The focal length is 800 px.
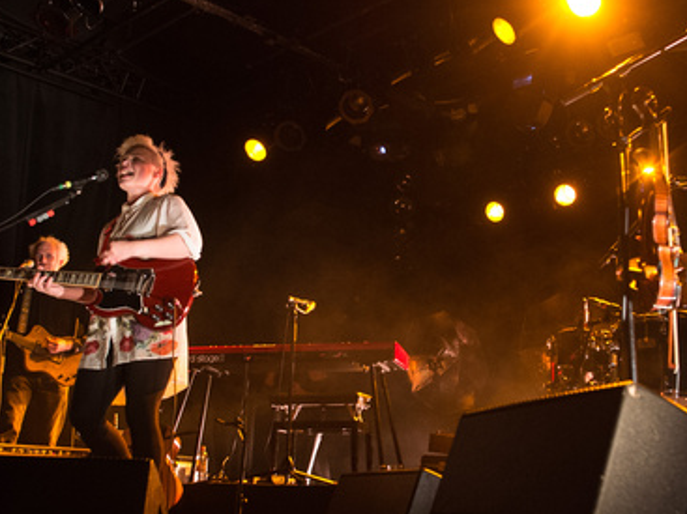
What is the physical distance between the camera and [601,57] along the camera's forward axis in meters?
7.90

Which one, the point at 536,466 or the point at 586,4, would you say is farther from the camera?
the point at 586,4

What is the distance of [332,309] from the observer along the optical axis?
35.5 ft

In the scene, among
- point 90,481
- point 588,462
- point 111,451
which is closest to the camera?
point 588,462

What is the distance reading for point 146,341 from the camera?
374cm

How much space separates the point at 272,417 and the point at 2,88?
509 centimetres

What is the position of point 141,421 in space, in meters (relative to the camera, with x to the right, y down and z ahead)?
(-0.91, 0.75, 3.68)

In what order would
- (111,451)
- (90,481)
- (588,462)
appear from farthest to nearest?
(111,451) > (90,481) > (588,462)

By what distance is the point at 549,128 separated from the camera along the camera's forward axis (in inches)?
362

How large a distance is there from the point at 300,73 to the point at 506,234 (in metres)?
3.27

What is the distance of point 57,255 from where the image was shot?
7.86 metres

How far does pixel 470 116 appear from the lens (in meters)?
9.27

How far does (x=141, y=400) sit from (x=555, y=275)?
7.03 meters

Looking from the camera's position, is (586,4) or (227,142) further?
(227,142)

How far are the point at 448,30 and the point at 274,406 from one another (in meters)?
4.42

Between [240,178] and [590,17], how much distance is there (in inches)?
213

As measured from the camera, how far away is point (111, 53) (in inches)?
396

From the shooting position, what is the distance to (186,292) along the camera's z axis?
3.96 m

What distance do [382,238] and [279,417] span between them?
3643mm

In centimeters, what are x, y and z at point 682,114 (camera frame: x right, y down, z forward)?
(371, -156, 869)

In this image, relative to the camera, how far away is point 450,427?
9.27 m

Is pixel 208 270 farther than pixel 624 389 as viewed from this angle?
Yes

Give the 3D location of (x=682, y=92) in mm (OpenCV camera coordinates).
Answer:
(3669, -1783, 8603)
